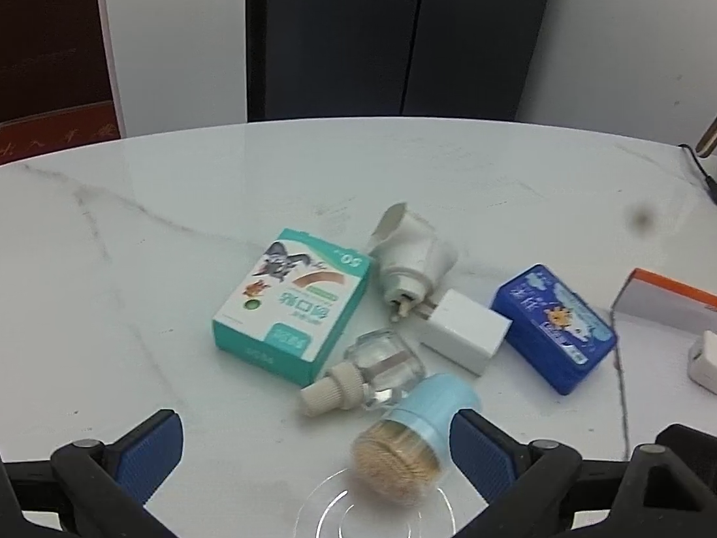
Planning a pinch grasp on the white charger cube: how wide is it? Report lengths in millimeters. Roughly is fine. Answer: 51 millimeters.
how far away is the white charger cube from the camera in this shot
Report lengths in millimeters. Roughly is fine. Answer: 308 millimeters.
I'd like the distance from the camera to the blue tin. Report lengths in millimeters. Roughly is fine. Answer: 308 millimeters.
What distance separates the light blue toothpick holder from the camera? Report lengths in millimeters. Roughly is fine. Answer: 239 millimeters.
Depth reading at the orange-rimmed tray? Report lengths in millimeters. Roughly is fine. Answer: 320 millimeters.
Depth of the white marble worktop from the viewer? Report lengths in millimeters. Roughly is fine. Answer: 353 millimeters.
